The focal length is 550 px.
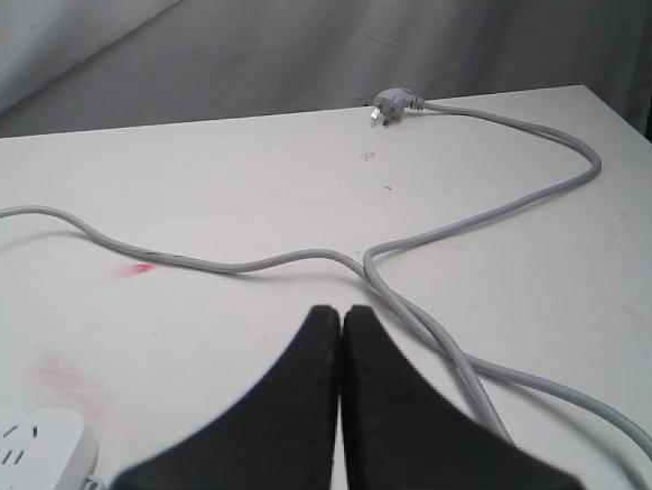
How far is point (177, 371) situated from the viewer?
1.126 feet

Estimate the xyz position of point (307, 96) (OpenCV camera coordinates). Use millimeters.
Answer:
(-32, -257, 950)

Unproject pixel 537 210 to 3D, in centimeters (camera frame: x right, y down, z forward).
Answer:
(17.6, -2.9, 45.9)

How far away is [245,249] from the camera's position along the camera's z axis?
1.460 ft

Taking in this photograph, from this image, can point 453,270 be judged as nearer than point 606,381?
No

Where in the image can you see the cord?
[425,327]

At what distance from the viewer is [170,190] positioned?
536mm

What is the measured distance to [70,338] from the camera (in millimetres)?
375

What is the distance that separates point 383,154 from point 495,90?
497 millimetres

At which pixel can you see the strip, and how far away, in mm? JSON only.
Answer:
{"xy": [27, 455], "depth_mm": 267}

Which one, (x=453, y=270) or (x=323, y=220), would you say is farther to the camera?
(x=323, y=220)

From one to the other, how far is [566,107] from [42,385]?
578mm

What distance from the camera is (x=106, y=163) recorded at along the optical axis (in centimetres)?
59.5

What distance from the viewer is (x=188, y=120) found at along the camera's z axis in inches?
37.80

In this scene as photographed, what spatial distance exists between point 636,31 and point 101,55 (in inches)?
34.97

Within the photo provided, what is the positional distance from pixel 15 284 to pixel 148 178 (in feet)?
0.563

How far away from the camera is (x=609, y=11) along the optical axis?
895 millimetres

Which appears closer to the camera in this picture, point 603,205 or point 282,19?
point 603,205

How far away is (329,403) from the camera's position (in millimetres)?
81
